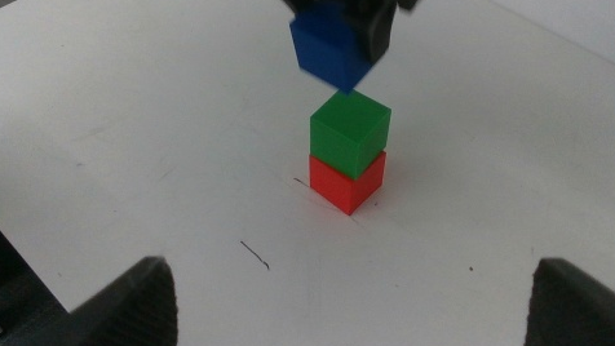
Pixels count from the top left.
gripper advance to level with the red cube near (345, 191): 378 mm
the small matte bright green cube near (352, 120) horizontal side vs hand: Right
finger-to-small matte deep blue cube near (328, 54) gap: 296 mm
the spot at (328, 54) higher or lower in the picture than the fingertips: Higher
